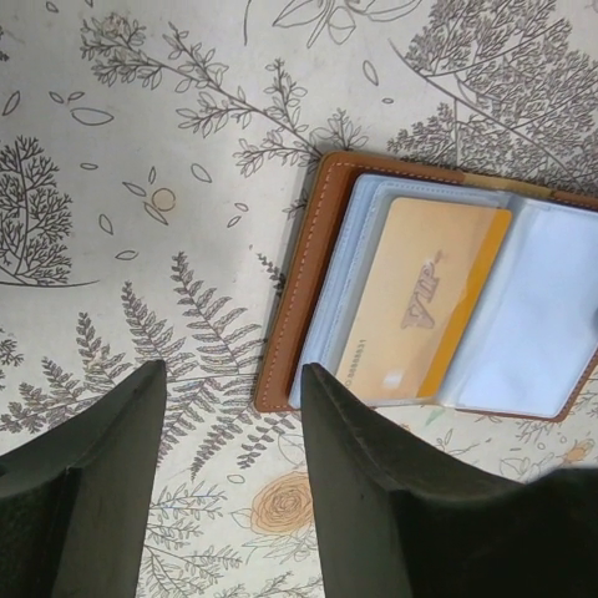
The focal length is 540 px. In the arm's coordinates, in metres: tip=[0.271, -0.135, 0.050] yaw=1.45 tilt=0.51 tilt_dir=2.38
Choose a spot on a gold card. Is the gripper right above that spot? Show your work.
Gold card: pixel (442, 237)
Where the gripper would land: (194, 303)
Error right in the picture ≈ 0.088 m
Error up in the picture ≈ 0.020 m
Picture right, in the arm's axes = (cos(yaw), sin(yaw)) = (cos(1.45), sin(1.45)) = (0.121, 0.993)
Picture up, in the arm's axes = (-sin(yaw), cos(yaw)) = (-0.993, 0.121)
Move = error right × picture right + error up × picture up = 0.088 × (0.121, 0.993) + 0.020 × (-0.993, 0.121) = (-0.009, 0.090) m
Goal = tip + move = (0.271, -0.135) + (-0.009, 0.090) = (0.262, -0.045) m
Distance to move = √((-0.009)² + 0.090²) = 0.090 m
Lined up (within 0.02 m)? 0.090 ≥ 0.02, so no
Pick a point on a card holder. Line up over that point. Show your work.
Card holder: pixel (343, 165)
Where the gripper would land: (194, 303)
Error right in the picture ≈ 0.049 m
Error up in the picture ≈ 0.047 m
Picture right, in the arm's axes = (cos(yaw), sin(yaw)) = (cos(1.45), sin(1.45)) = (0.121, 0.993)
Picture up, in the arm's axes = (-sin(yaw), cos(yaw)) = (-0.993, 0.121)
Move = error right × picture right + error up × picture up = 0.049 × (0.121, 0.993) + 0.047 × (-0.993, 0.121) = (-0.041, 0.054) m
Goal = tip + move = (0.271, -0.135) + (-0.041, 0.054) = (0.230, -0.081) m
Distance to move = √((-0.041)² + 0.054²) = 0.068 m
Lined up to begin with (within 0.02 m)? 0.068 ≥ 0.02, so no
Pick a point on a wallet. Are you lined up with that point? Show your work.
Wallet: pixel (537, 299)
Where the gripper would land: (194, 303)
Error right in the picture ≈ 0.137 m
Error up in the picture ≈ -0.011 m
Picture right, in the arm's axes = (cos(yaw), sin(yaw)) = (cos(1.45), sin(1.45)) = (0.121, 0.993)
Picture up, in the arm's axes = (-sin(yaw), cos(yaw)) = (-0.993, 0.121)
Move = error right × picture right + error up × picture up = 0.137 × (0.121, 0.993) + (-0.011) × (-0.993, 0.121) = (0.028, 0.135) m
Goal = tip + move = (0.271, -0.135) + (0.028, 0.135) = (0.299, 0.000) m
Distance to move = √(0.028² + 0.135²) = 0.138 m
Lined up (within 0.02 m)? 0.138 ≥ 0.02, so no
